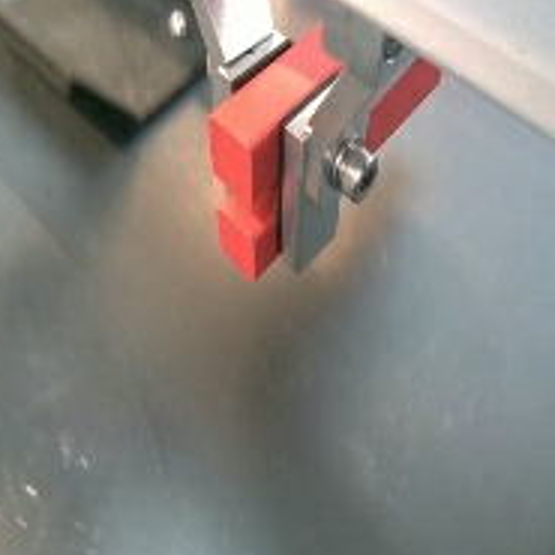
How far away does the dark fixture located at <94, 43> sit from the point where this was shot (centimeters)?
I'd estimate 24.2 cm.
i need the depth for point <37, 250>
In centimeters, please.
18.7 cm from the camera.
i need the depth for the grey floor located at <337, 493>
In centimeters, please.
Looks like 14.3 cm.
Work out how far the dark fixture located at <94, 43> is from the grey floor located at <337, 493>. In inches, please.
Best guess: 8.1 in.
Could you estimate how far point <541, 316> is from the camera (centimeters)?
About 17.3 cm from the camera.
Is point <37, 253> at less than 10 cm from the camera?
nope
